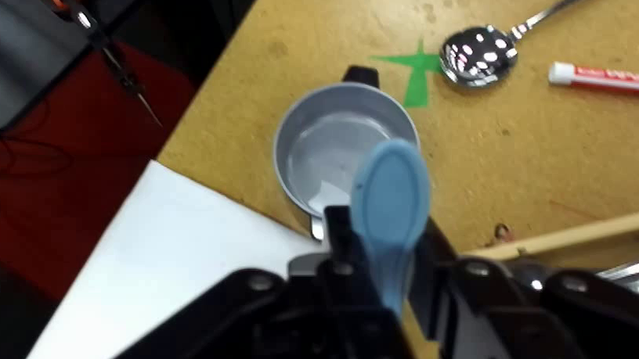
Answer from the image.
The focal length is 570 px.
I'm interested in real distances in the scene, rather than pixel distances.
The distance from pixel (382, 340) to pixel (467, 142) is 47 centimeters.
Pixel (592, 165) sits 53 centimeters from the camera.
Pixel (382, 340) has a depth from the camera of 10 centimeters.
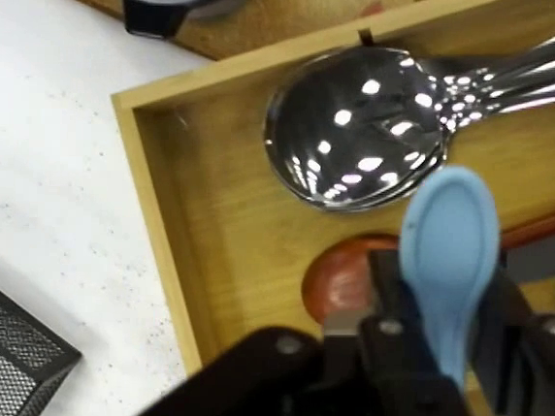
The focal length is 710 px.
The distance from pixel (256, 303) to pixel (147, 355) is 16 centimeters.
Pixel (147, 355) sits 46 centimeters from the camera.
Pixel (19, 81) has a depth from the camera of 46 centimeters.
